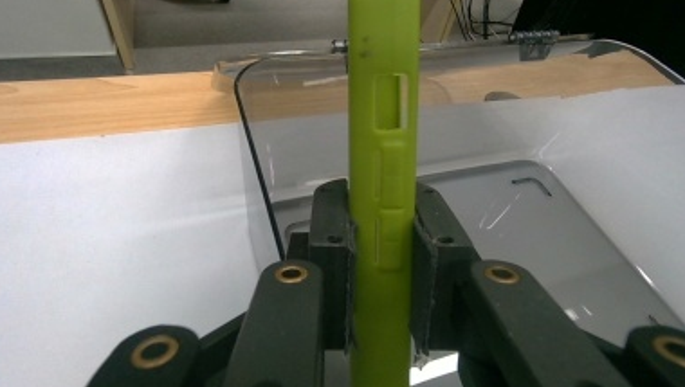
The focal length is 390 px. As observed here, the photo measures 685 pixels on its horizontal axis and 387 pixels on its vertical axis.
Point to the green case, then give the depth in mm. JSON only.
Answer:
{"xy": [383, 155], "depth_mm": 88}

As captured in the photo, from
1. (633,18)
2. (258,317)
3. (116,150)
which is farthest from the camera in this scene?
(633,18)

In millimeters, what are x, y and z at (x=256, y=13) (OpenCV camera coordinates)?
(-361, -760, 1629)

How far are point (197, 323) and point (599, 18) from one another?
4.996ft

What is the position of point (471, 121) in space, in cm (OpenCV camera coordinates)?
(10.4, -5.8, 31.8)

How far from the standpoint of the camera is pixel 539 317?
6.1 centimetres

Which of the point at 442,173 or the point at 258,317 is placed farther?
the point at 442,173

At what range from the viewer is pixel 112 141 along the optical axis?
0.25m

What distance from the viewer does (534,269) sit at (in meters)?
0.23

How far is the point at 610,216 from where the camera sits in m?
0.26

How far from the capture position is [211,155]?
0.843 ft

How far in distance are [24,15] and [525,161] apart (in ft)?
4.44

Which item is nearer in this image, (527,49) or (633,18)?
(527,49)

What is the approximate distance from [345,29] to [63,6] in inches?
38.97

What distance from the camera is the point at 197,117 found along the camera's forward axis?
0.990 feet

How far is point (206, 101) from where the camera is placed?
316mm

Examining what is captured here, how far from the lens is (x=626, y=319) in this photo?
0.727 ft

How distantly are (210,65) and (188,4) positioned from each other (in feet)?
1.50
